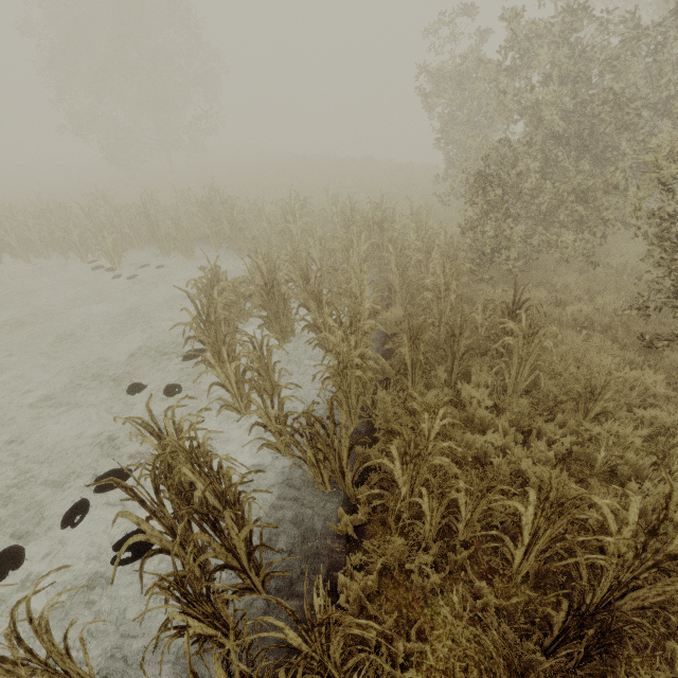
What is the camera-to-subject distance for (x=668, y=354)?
5.30 metres

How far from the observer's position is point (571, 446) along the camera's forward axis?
15.0 feet

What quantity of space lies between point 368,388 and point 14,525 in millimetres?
5393

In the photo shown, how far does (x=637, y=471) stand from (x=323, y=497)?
3.92 meters

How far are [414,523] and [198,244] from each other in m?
13.1

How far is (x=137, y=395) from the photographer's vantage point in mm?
6711

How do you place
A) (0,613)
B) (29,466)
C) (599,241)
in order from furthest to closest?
(599,241), (29,466), (0,613)

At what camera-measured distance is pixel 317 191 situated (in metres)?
17.8

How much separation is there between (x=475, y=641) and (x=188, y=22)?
32208 mm

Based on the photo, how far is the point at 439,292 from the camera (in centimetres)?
611

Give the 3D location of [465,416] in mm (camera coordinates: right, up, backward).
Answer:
(1956, -1203, -5238)

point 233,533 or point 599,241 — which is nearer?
point 233,533

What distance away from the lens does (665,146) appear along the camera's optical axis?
182 inches

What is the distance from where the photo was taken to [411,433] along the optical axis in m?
4.70

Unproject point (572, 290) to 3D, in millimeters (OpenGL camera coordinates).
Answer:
(4996, 1031, -7250)

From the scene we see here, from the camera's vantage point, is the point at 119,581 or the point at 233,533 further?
the point at 119,581

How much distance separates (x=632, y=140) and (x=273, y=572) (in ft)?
30.8

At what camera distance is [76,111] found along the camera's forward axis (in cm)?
2302

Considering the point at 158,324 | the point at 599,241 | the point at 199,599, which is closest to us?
the point at 199,599

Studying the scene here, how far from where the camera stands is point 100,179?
28250 millimetres

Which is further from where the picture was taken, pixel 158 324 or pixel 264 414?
pixel 158 324

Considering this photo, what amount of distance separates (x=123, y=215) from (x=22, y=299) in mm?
4525
